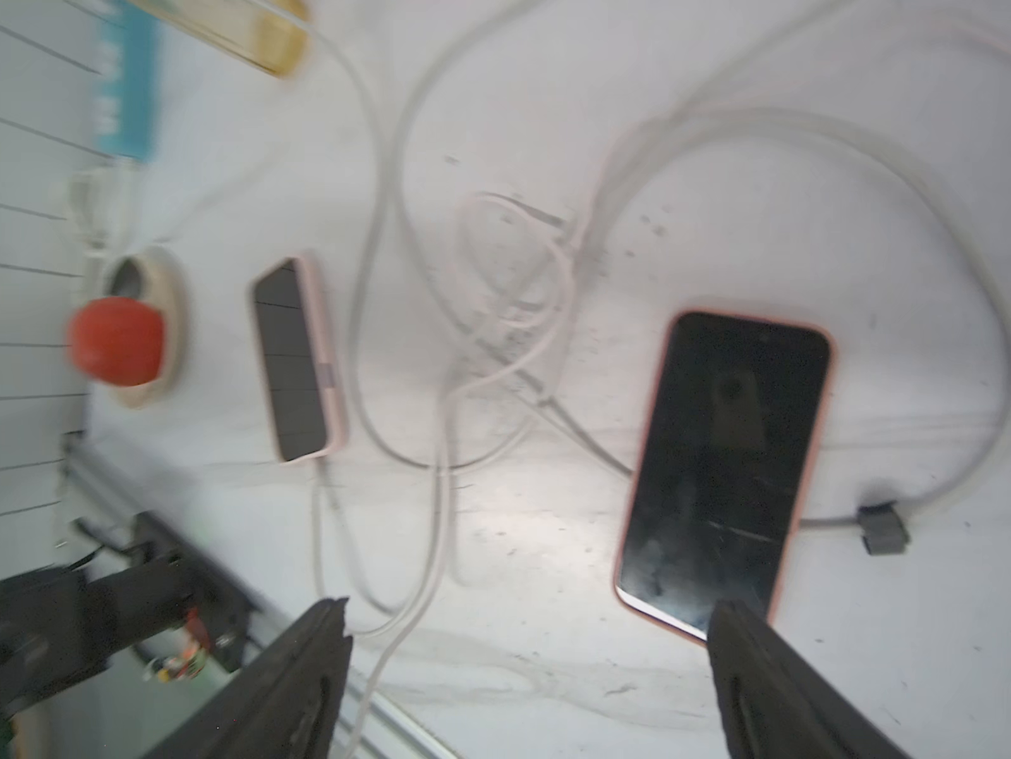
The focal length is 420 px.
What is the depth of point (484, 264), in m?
0.275
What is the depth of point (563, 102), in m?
0.251
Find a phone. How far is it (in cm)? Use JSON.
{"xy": [734, 422], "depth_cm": 20.8}
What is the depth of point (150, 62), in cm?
44.4
